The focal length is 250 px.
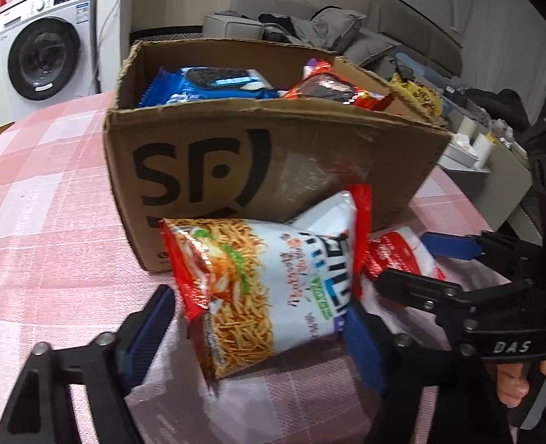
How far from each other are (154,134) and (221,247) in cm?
5.4

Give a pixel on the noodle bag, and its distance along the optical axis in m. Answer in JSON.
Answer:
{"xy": [261, 288], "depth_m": 0.103}

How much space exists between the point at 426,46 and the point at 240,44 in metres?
4.177

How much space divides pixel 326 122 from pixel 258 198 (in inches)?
2.05

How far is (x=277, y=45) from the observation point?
0.234 metres

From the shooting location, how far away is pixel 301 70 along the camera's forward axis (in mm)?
268

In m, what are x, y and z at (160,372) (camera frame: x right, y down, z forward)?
(-0.065, 0.089, 0.116)

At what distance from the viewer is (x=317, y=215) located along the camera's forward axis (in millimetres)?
137

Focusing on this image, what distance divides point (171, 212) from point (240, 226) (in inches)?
1.41

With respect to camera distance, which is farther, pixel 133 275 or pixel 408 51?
pixel 408 51

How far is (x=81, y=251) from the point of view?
0.152 m

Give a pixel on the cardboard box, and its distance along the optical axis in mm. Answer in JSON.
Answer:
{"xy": [261, 163], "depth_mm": 112}

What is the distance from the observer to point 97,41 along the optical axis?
929 mm

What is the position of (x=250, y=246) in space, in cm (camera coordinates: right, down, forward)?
(-1.0, 1.1, 10.7)

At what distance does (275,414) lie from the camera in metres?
0.114

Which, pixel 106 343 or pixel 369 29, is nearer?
pixel 106 343

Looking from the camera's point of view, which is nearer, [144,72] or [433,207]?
[144,72]

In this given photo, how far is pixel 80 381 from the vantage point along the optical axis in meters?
0.051

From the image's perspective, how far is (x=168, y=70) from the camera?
21.5cm
